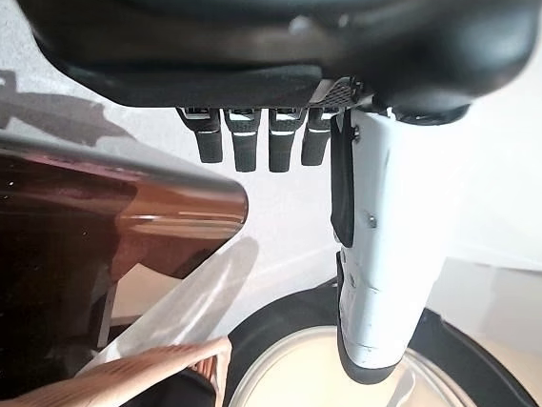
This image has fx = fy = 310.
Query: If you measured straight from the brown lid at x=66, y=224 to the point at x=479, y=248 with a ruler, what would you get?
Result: approx. 147.3 centimetres
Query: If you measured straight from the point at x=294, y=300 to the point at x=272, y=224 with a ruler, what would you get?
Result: approx. 35.7 centimetres
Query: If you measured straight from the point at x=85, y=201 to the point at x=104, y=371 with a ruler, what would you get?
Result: approx. 10.0 centimetres
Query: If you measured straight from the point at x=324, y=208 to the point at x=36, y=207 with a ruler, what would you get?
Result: approx. 89.8 centimetres
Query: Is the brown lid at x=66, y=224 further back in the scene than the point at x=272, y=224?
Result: no
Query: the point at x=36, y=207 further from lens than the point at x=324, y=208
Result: no
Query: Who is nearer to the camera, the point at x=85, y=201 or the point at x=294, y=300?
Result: the point at x=85, y=201
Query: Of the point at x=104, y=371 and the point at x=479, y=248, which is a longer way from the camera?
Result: the point at x=479, y=248
